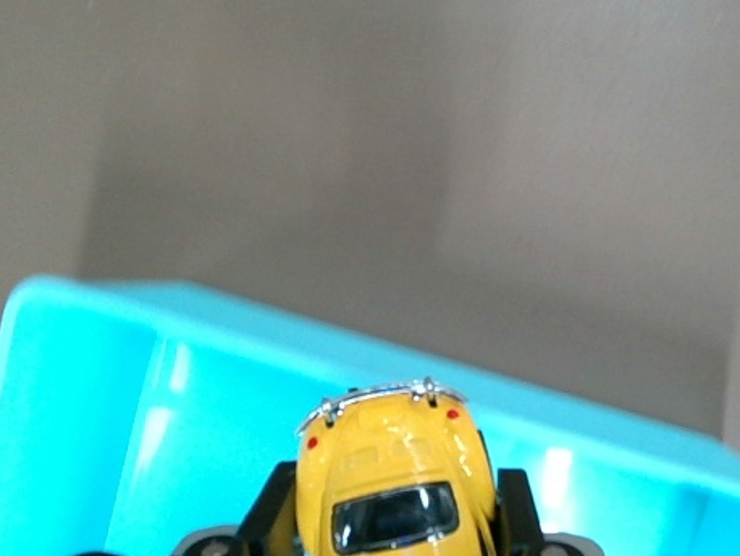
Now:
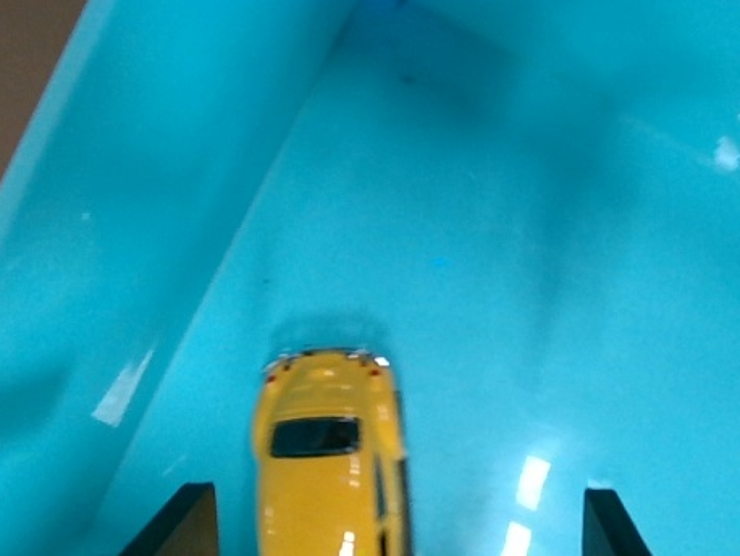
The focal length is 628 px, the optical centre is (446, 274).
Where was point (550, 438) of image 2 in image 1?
hidden
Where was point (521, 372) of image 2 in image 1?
hidden
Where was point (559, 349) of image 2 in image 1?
hidden
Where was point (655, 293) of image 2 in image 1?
hidden
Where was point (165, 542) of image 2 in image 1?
on the gripper
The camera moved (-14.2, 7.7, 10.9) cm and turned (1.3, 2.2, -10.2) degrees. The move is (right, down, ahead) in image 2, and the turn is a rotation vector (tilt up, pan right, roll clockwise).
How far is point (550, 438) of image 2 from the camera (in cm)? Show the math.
Match in image 1: hidden, so can't triangulate
Depth ≈ 21.7 cm
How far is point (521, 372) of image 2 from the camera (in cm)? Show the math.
Match in image 1: hidden, so can't triangulate
Depth ≈ 21.6 cm
